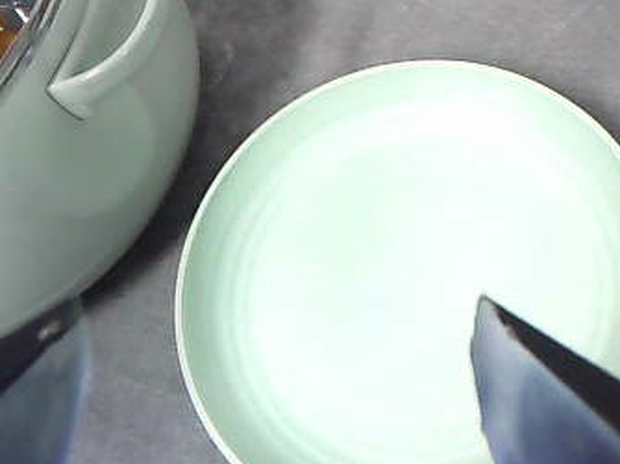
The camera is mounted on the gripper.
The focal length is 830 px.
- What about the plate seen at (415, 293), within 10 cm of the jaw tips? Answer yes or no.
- No.
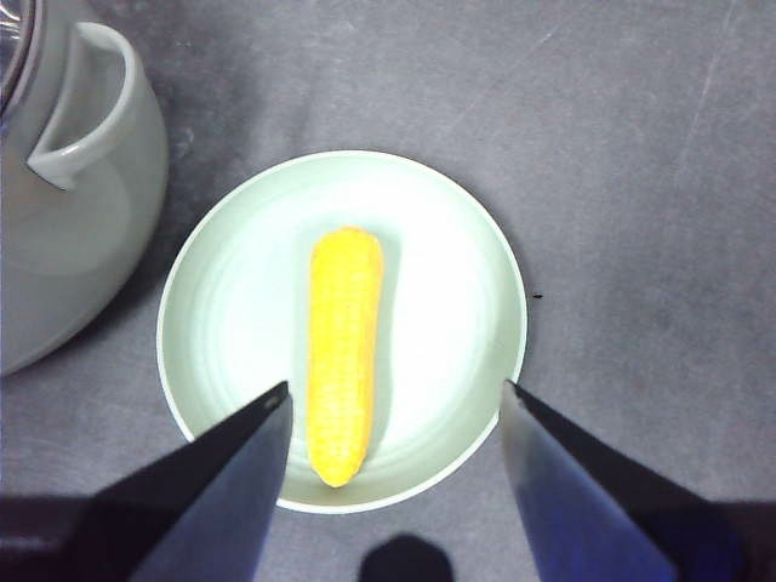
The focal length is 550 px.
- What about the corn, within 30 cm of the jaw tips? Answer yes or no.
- Yes.
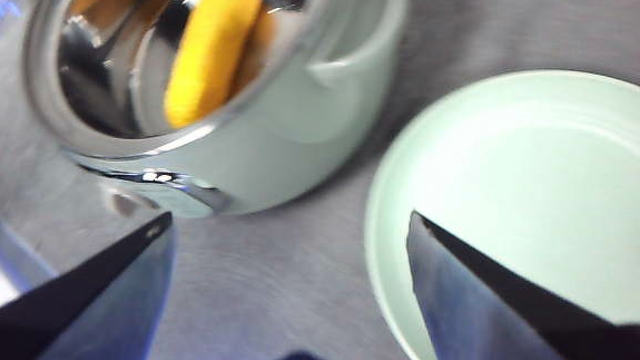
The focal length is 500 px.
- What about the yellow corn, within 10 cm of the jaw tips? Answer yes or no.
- No.
